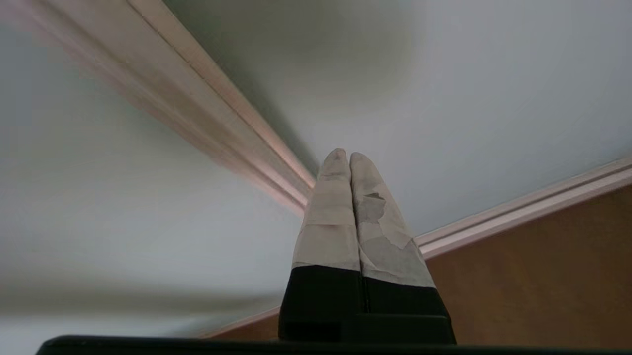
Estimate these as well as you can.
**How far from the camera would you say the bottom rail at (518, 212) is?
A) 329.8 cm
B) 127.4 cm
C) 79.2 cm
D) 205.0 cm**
C

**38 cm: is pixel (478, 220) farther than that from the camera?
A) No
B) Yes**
B

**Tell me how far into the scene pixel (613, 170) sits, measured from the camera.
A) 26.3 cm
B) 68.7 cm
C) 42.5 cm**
B

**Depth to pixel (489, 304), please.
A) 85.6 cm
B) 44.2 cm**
A

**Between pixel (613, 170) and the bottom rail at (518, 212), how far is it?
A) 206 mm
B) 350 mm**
A

